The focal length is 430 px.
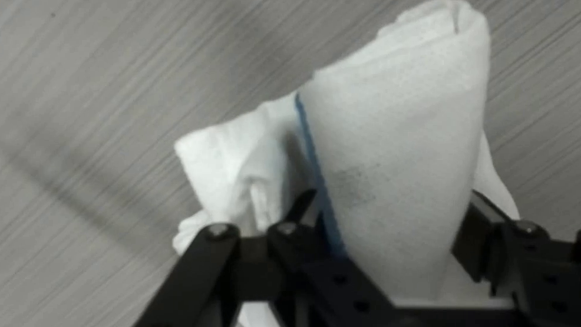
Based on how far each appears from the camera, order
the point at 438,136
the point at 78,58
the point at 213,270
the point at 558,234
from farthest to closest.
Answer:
the point at 558,234 → the point at 78,58 → the point at 438,136 → the point at 213,270

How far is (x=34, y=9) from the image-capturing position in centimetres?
14.4

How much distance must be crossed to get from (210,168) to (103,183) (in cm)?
4.6

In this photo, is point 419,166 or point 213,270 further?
point 419,166

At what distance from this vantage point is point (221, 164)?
0.161m

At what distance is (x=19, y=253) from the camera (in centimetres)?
18.8

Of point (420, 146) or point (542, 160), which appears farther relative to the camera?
point (542, 160)

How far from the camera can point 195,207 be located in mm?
176

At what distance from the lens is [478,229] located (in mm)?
148

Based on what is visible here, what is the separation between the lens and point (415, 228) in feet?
0.452

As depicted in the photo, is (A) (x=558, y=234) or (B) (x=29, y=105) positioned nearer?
(B) (x=29, y=105)

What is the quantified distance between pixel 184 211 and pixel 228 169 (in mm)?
31

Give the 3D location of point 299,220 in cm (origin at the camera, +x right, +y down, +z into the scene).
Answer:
(0.3, 1.7, 13.4)

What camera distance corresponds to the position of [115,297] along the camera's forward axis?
198 mm

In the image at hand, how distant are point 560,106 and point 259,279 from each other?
0.409 feet

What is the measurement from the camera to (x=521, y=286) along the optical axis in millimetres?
97

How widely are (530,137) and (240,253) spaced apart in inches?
4.59

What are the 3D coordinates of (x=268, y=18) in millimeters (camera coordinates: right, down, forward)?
(-7, -48, 143)

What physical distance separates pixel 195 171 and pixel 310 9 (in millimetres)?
71

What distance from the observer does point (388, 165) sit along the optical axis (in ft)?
0.426

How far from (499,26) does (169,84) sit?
0.115 m

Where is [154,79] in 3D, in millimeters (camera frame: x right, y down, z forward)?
(-48, -30, 154)

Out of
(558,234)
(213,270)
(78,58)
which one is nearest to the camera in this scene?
(213,270)
